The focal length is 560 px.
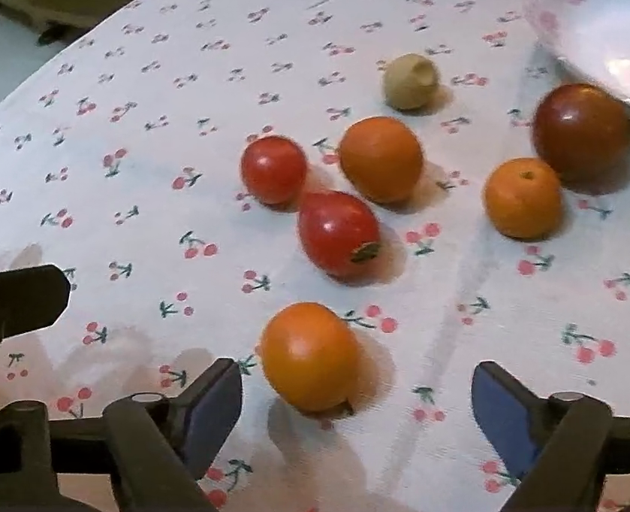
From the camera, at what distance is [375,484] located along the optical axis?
0.510 ft

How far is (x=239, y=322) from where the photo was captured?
19.8cm

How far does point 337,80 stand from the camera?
28.1 cm

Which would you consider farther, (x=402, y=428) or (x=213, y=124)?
(x=213, y=124)

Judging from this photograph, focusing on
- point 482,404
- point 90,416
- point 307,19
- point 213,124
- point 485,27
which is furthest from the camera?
point 307,19

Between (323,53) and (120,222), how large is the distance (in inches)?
5.75

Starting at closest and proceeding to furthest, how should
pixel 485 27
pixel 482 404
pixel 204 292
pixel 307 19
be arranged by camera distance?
pixel 482 404 → pixel 204 292 → pixel 485 27 → pixel 307 19

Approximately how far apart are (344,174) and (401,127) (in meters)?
0.030

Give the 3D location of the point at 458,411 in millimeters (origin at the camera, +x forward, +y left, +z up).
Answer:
(165, -44, -49)

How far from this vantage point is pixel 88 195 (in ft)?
0.826

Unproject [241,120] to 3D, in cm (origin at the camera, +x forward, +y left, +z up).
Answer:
(27.1, 3.7, 6.7)

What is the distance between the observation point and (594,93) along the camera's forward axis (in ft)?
0.633

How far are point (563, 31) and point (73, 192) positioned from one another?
0.265 metres

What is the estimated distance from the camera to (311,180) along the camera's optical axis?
0.781 feet

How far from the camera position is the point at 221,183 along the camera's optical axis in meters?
0.243

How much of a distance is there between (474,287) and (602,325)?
0.048 m

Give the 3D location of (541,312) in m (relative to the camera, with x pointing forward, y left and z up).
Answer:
(0.181, -0.078, -0.020)

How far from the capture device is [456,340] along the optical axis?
181 mm

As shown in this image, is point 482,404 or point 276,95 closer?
point 482,404

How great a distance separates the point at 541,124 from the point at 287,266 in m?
0.114

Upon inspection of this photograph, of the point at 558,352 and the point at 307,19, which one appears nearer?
the point at 558,352

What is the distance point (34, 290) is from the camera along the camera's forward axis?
145 millimetres

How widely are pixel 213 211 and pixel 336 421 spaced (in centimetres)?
10.7
